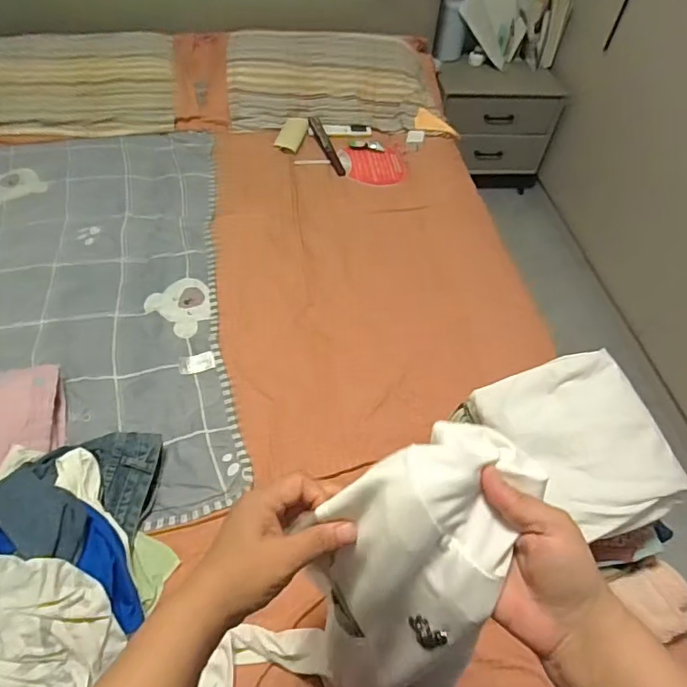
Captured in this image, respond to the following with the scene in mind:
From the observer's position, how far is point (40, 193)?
1.394 metres

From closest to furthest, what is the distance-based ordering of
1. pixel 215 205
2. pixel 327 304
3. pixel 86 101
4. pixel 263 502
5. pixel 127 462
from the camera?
pixel 263 502
pixel 127 462
pixel 327 304
pixel 215 205
pixel 86 101

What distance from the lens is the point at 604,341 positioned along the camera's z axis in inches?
75.97

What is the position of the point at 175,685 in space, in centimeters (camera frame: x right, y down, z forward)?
(-9.9, 20.3, 31.6)

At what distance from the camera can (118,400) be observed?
1.008 m

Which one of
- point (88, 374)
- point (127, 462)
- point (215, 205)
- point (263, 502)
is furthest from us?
point (215, 205)

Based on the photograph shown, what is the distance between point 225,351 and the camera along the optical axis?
3.561ft

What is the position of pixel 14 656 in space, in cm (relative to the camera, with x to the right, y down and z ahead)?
(-36.2, 34.4, 58.5)

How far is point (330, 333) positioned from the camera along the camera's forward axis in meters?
1.143

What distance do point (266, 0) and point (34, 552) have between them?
225.2 cm

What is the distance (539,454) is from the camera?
80.0 centimetres

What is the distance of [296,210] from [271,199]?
80 mm

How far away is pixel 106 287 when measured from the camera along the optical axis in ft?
3.878

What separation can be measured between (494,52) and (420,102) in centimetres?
78.5

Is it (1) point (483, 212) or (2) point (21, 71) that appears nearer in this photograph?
(1) point (483, 212)

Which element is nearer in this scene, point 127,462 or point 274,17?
point 127,462

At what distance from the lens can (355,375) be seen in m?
1.069

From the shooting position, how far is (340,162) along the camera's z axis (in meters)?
1.590

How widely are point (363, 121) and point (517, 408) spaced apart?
126.9 cm

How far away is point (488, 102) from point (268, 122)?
1.121 metres

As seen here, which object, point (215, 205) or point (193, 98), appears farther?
point (193, 98)

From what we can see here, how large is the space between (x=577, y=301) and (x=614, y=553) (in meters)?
1.527

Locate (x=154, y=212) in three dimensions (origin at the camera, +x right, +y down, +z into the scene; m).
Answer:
(-0.485, -0.336, 1.369)
